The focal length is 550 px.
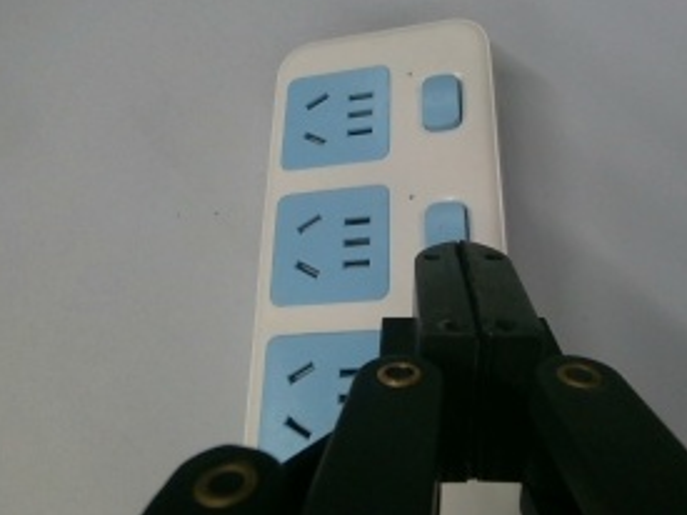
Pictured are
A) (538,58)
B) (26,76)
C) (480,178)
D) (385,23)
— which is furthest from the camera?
(26,76)

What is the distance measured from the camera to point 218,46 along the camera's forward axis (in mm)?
235

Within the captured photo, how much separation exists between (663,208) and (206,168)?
0.530ft

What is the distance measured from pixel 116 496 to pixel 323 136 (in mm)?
132

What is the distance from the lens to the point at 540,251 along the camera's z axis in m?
0.162

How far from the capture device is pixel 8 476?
19.9 centimetres

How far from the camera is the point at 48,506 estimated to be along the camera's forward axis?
0.190m

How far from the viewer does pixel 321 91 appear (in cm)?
17.2

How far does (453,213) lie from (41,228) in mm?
176

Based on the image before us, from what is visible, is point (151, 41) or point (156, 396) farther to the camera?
point (151, 41)

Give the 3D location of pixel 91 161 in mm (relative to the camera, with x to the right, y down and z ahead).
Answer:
(-104, -40, 237)

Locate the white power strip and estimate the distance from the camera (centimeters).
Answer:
(373, 196), 15.4 centimeters

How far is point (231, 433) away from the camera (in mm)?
176

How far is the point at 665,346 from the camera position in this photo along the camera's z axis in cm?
14.1

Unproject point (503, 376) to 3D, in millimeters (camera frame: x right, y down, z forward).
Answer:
(22, 16, 73)

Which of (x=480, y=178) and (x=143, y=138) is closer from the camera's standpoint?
(x=480, y=178)

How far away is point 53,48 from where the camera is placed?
27.1 cm

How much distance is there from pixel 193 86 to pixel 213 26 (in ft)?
0.102
